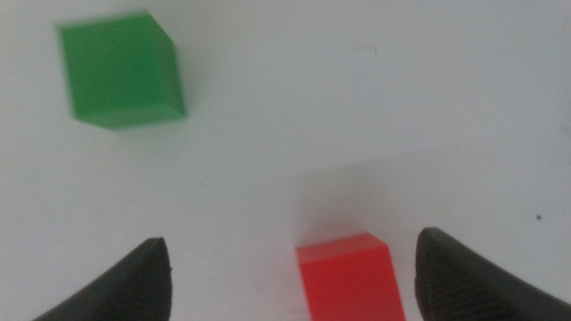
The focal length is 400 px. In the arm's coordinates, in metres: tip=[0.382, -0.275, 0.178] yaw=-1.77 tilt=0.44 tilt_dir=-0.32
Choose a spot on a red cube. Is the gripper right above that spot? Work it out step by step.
Red cube: pixel (350, 284)
Spot straight below the gripper: (282, 225)
Offset right in the image ≈ 0.032 m
Offset up in the image ≈ -0.028 m
Image right, in the arm's axes = (cos(yaw), sin(yaw)) = (cos(-1.77), sin(-1.77)) = (-0.198, -0.980)
Image up, in the arm's axes = (-sin(yaw), cos(yaw)) = (0.980, -0.198)
Move = offset right × image right + offset up × image up = 0.032 × (-0.198, -0.980) + (-0.028) × (0.980, -0.198) = (-0.034, -0.026) m
Goal = tip + move = (0.382, -0.275) + (-0.034, -0.026) = (0.348, -0.301) m
Distance to move = √((-0.034)² + (-0.026)²) = 0.043 m
Lined up (within 0.02 m)? 0.043 ≥ 0.02, so no
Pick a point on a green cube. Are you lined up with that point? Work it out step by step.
Green cube: pixel (121, 68)
Spot straight below the gripper: (282, 225)
Offset right in the image ≈ -0.084 m
Offset up in the image ≈ 0.089 m
Image right, in the arm's axes = (cos(yaw), sin(yaw)) = (cos(-1.77), sin(-1.77)) = (-0.198, -0.980)
Image up, in the arm's axes = (-sin(yaw), cos(yaw)) = (0.980, -0.198)
Move = offset right × image right + offset up × image up = -0.084 × (-0.198, -0.980) + 0.089 × (0.980, -0.198) = (0.104, 0.065) m
Goal = tip + move = (0.382, -0.275) + (0.104, 0.065) = (0.486, -0.210) m
Distance to move = √(0.104² + 0.065²) = 0.123 m
Lined up (within 0.02 m)? 0.123 ≥ 0.02, so no
